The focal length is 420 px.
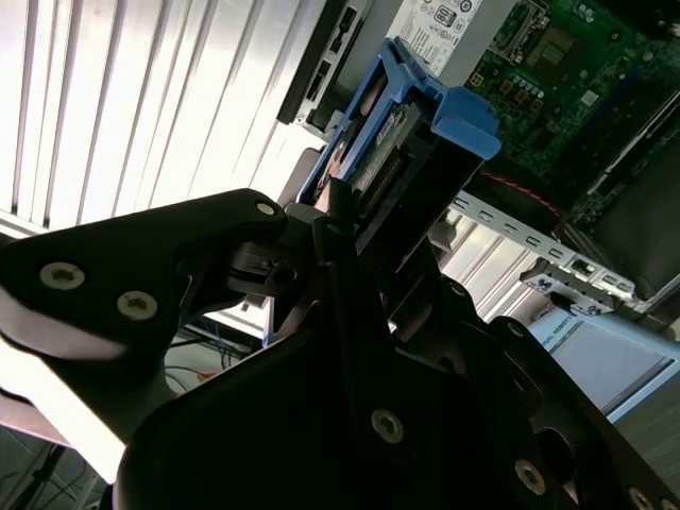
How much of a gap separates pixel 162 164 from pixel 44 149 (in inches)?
5.49

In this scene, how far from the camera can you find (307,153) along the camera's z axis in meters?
0.46

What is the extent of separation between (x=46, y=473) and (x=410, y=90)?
1.28m

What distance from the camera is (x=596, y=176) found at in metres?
0.38

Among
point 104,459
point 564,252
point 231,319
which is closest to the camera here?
point 104,459

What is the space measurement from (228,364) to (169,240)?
162.5 centimetres

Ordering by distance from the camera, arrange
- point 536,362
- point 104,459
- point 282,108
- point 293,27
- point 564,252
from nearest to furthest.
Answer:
point 104,459
point 536,362
point 282,108
point 564,252
point 293,27

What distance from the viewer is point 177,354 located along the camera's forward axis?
1602 mm

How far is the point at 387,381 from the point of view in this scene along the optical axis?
2.92 inches

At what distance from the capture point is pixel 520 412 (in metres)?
0.08

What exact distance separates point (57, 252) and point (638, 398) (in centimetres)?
76.8

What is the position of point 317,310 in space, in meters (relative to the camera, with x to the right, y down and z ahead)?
(-0.005, 0.013, 0.092)

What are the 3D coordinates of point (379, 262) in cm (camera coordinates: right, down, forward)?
(1.3, 0.3, 13.5)

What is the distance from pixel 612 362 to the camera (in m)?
0.58

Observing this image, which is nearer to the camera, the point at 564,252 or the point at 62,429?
the point at 62,429

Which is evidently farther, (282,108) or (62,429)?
(282,108)

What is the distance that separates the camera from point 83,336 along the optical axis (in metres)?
0.06

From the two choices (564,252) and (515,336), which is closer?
(515,336)

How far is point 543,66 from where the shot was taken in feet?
1.28

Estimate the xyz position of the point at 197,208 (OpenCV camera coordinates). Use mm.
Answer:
(-33, -10, 97)

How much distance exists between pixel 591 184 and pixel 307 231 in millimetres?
357

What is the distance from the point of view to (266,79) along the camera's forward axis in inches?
16.82

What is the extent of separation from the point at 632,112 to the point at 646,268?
143 millimetres
